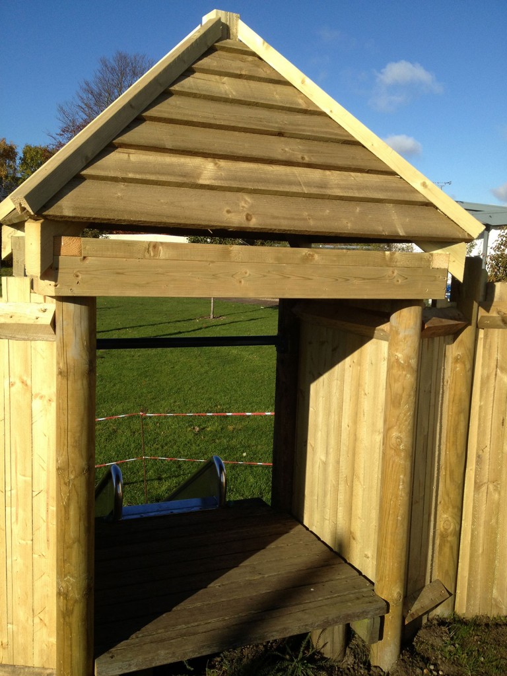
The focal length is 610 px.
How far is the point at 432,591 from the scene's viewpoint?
14.7 feet

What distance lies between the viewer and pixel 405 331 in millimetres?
3818

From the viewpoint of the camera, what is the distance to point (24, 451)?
11.0ft

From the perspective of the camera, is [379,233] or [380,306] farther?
[380,306]

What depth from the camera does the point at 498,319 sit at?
173 inches

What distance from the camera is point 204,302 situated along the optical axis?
26047mm

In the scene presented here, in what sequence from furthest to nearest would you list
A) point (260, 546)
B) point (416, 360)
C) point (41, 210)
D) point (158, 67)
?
1. point (260, 546)
2. point (416, 360)
3. point (158, 67)
4. point (41, 210)

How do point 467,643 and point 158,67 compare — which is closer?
point 158,67

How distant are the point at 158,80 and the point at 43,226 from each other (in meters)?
1.06

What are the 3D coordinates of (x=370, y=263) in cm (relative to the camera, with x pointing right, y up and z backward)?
(69, 44, -358)

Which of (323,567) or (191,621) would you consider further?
(323,567)

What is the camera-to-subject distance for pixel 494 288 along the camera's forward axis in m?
4.45

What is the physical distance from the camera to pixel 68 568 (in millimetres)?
3111

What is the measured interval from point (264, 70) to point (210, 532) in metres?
3.45

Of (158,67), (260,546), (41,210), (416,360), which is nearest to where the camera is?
(41,210)

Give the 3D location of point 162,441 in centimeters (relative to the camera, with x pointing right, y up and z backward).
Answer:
(-128, -147, -855)

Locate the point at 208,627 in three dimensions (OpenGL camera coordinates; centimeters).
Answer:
(-27, -170, -356)

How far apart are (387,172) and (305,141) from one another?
1.82 ft

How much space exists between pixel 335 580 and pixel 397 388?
144 centimetres

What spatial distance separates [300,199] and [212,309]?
55.6 ft

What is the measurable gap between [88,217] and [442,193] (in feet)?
7.09

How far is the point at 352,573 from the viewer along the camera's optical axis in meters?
4.30

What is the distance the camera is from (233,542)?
4730 millimetres
